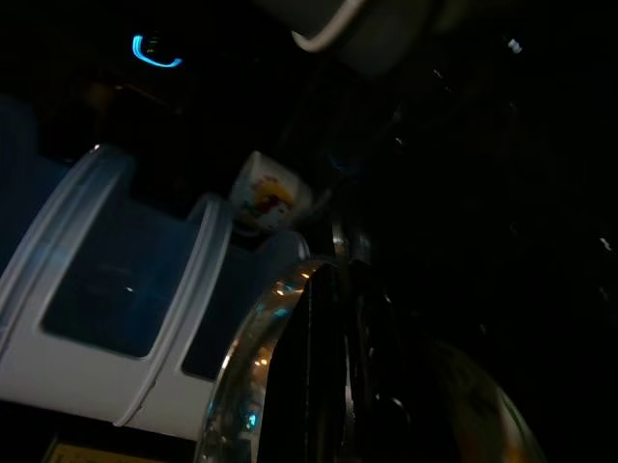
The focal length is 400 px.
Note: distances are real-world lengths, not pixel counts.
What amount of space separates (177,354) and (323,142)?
337 millimetres

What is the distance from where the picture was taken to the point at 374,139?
1.366ft

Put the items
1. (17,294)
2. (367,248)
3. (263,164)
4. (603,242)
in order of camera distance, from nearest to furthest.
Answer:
1. (603,242)
2. (17,294)
3. (367,248)
4. (263,164)

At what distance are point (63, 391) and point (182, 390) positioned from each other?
8.5cm

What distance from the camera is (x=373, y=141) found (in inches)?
16.45

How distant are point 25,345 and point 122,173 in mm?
142

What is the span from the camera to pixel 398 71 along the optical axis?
1.407 feet

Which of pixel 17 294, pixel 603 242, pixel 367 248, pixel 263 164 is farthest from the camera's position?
pixel 263 164

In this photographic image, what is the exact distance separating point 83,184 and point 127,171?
1.84 inches

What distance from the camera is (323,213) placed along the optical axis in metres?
0.453

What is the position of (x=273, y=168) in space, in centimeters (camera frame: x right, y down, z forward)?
(-3.7, -6.3, 43.8)

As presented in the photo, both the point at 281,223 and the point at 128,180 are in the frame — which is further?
the point at 281,223

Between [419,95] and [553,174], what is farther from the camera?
[419,95]

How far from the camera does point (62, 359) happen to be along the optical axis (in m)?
0.281

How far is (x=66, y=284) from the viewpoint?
0.280 metres

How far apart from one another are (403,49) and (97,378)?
0.410m

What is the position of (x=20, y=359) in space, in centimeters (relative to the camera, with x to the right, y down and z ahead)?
(-19.9, 9.4, 27.4)

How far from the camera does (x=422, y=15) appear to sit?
0.398 metres

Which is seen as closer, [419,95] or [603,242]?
[603,242]

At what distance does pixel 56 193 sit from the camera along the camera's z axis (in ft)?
0.922

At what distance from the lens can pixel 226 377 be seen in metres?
0.184

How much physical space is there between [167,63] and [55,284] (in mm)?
324

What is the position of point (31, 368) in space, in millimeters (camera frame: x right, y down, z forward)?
(-195, 102, 279)
